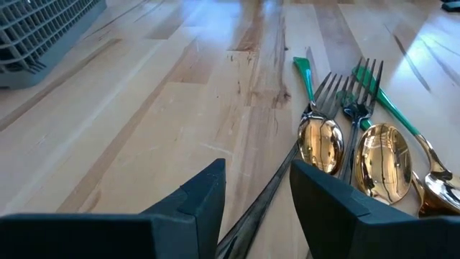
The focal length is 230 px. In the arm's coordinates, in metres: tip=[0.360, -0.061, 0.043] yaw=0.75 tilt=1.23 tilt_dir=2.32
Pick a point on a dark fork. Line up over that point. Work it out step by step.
Dark fork: pixel (267, 194)
Spot straight below the gripper: (249, 221)
Error right in the picture ≈ 0.013 m
Error up in the picture ≈ 0.018 m
Picture right, in the arm's axes = (cos(yaw), sin(yaw)) = (cos(0.75), sin(0.75)) = (0.732, 0.682)
Picture up, in the arm's axes = (-sin(yaw), cos(yaw)) = (-0.682, 0.732)
Move = error right * picture right + error up * picture up = 0.013 * (0.732, 0.682) + 0.018 * (-0.682, 0.732) = (-0.003, 0.022) m
Goal = tip + move = (0.360, -0.061) + (-0.003, 0.022) = (0.357, -0.039) m
Distance to move = sqrt((-0.003)^2 + 0.022^2) = 0.022 m
Lined up before the move (within 0.02 m)? 0.022 >= 0.02, so no
